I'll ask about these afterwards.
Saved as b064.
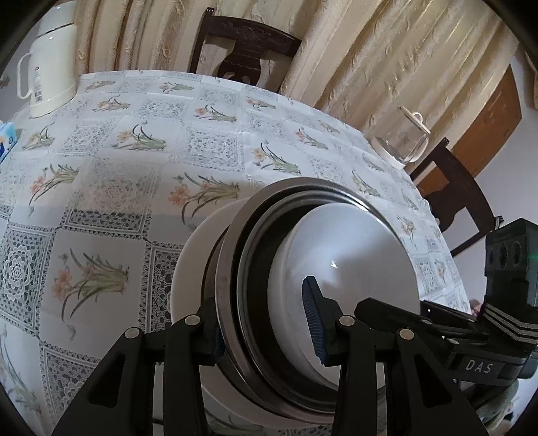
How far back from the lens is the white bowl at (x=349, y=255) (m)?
about 0.146 meters
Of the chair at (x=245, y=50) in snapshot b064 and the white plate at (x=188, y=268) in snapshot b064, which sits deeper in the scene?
the chair
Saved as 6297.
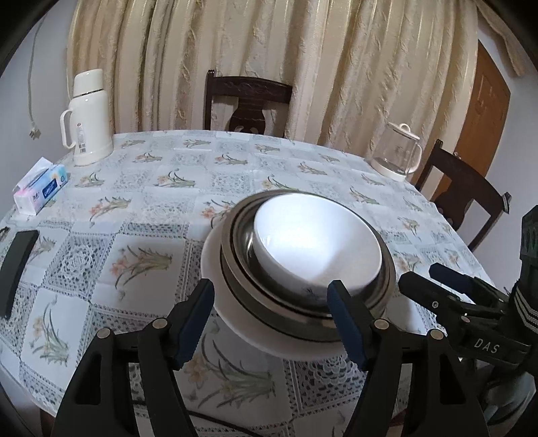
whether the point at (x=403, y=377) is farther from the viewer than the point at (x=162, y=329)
yes
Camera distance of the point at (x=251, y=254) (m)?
about 0.157 meters
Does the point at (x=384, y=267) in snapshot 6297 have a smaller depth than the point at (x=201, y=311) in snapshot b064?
no
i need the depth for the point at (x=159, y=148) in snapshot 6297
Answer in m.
about 0.451 meters
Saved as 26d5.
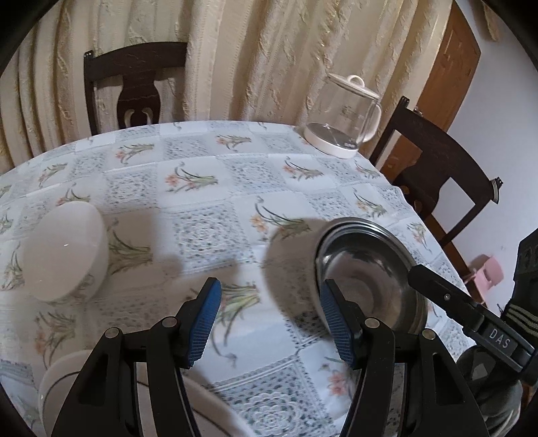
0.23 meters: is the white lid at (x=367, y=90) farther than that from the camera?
yes
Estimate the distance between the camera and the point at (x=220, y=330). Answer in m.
about 0.168 meters
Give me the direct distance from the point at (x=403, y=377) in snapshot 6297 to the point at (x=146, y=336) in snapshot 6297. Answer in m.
about 0.244 meters
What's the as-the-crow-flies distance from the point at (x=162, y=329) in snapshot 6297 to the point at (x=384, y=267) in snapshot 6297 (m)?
about 0.184 meters
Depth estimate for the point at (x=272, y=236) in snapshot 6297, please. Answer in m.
about 0.188 meters
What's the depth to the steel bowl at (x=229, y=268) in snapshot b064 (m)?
about 0.091 meters
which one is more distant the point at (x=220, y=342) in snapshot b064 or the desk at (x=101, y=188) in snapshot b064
the desk at (x=101, y=188) in snapshot b064
